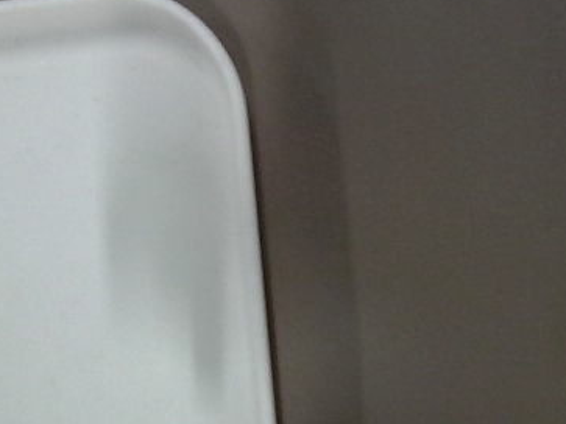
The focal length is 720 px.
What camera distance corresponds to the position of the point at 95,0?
0.658 ft

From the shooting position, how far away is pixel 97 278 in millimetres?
213

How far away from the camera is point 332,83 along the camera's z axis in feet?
0.631

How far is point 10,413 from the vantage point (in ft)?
0.736

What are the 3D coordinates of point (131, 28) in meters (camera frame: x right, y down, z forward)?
(-0.043, -0.052, 0.202)

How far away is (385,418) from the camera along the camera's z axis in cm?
19.9

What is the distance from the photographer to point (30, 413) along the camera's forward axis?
0.731 ft

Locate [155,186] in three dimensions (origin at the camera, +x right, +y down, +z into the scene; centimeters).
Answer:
(-3.6, -0.7, 20.6)

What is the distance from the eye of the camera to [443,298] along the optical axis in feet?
0.630

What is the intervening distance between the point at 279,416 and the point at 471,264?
6.9 centimetres

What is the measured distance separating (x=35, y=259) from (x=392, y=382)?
0.109 meters

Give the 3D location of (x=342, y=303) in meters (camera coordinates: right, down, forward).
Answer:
(0.016, 0.025, 0.198)

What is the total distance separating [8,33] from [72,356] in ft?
0.316

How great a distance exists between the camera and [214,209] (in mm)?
203

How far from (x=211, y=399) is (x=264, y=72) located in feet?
0.306

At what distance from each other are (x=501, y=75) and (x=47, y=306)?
14.5 centimetres

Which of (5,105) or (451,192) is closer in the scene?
(451,192)

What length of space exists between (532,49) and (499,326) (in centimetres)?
7.3

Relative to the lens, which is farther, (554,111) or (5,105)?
(5,105)

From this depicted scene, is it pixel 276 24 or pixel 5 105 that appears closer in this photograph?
pixel 276 24

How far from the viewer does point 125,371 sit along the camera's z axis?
214 mm
